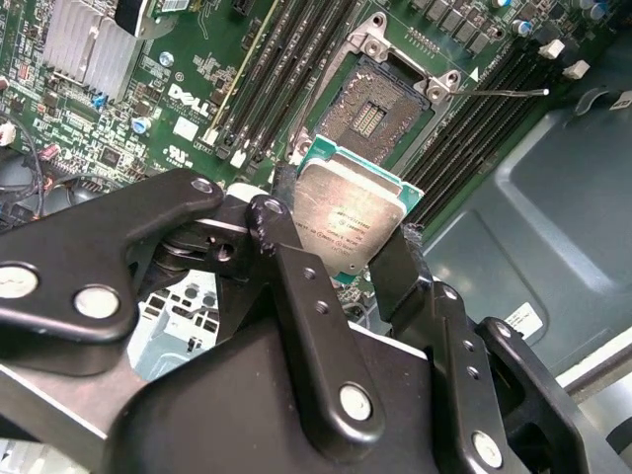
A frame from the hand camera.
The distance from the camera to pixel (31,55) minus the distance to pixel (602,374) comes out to 85mm.
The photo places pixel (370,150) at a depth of 255mm.
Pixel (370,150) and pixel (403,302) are 149mm apart.
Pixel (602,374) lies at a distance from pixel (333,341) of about 130mm.
